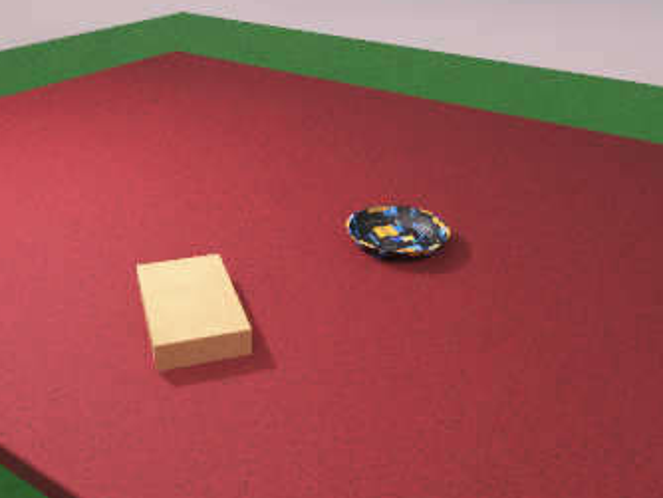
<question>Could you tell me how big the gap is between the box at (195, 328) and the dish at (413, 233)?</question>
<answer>about 17 centimeters</answer>
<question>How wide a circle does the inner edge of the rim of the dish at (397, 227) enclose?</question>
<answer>about 12 centimeters</answer>
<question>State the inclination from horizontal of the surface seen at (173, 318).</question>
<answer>about 0°</answer>
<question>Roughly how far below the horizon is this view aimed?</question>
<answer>about 29°</answer>
